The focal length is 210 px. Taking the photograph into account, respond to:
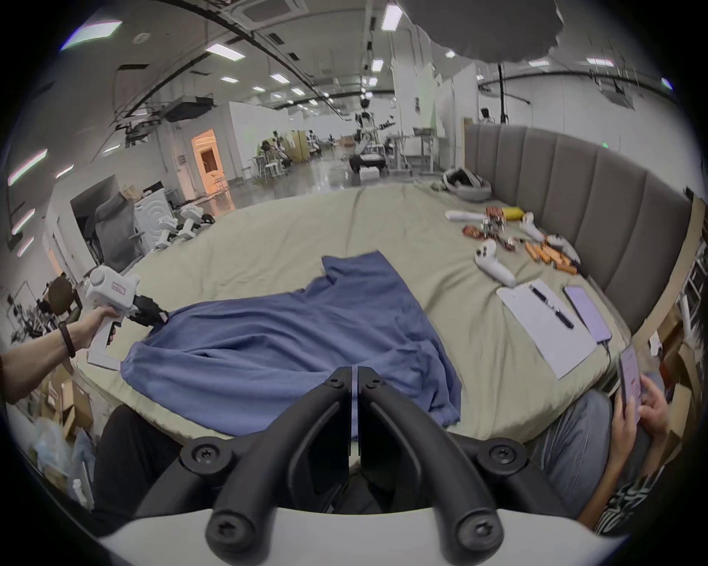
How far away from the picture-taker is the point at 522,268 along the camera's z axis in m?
0.397

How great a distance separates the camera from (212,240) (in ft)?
2.492

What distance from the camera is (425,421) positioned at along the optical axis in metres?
0.061

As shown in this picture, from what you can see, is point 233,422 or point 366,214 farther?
point 366,214

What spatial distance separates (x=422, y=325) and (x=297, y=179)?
494.0cm

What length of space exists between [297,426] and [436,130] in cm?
409.7

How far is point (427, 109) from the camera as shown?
2.798 m

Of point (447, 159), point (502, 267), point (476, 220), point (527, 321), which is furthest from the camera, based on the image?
point (447, 159)

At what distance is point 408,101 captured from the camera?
161.67 inches

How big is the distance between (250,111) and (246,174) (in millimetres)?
2218

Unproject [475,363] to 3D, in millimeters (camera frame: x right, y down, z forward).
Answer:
(174, 115, 255)

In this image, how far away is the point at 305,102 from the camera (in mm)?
4900

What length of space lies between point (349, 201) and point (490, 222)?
0.562 m

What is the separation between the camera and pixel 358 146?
3.605 meters

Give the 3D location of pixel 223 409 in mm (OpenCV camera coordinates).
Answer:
(-186, 178, 224)

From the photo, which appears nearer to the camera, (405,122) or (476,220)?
(476,220)

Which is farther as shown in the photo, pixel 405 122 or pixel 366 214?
pixel 405 122

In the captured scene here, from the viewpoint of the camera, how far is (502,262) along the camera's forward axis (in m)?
0.421

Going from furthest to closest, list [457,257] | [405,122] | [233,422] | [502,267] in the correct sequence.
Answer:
[405,122] → [457,257] → [502,267] → [233,422]

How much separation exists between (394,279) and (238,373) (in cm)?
31.5

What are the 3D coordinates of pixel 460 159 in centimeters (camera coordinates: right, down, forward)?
(165.3, -194.7, 264.9)

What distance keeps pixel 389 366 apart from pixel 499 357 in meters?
0.171

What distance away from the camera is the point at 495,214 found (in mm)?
585
